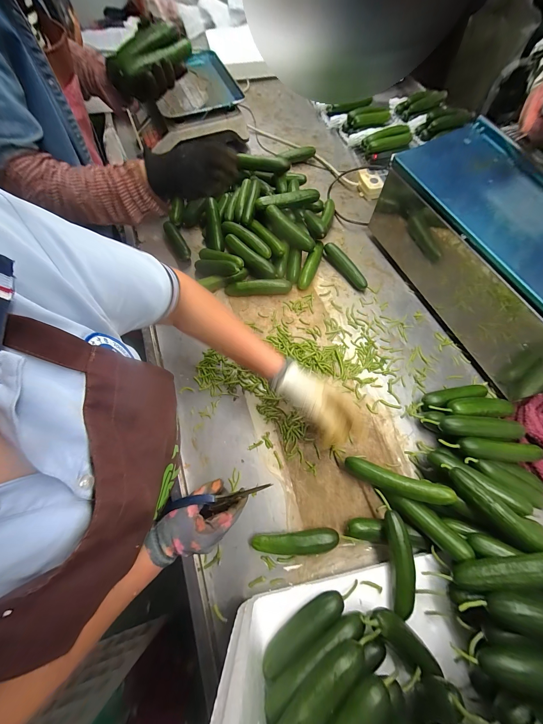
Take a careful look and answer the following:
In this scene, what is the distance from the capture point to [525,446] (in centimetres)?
38.7

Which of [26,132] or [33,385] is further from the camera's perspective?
[26,132]

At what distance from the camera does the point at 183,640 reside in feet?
3.07

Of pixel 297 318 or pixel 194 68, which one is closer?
pixel 297 318

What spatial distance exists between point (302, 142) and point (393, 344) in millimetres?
771

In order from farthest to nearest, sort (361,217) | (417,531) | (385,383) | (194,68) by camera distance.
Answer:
(194,68)
(361,217)
(385,383)
(417,531)

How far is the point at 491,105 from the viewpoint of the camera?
3.966 feet

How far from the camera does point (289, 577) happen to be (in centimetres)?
37.1

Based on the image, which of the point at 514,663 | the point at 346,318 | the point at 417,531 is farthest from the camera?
the point at 346,318

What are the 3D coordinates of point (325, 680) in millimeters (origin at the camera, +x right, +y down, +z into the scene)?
(56, 330, 257)

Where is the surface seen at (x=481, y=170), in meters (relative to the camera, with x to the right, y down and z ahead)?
(0.426, -0.388, 0.503)

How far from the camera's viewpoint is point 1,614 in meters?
0.16

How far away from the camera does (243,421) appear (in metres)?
0.46

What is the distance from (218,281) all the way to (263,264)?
0.356 ft

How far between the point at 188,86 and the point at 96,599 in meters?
1.17

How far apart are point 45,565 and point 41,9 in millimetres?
847

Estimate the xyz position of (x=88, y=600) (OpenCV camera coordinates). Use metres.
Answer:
(-0.156, 0.203, 0.212)

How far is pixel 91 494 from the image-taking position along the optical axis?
0.637ft

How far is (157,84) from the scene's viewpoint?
1.734ft

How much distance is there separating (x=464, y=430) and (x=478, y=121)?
1.889 feet

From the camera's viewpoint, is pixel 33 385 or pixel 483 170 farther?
pixel 483 170

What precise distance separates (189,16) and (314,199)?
121.8 cm

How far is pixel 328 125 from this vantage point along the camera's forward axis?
80.7cm
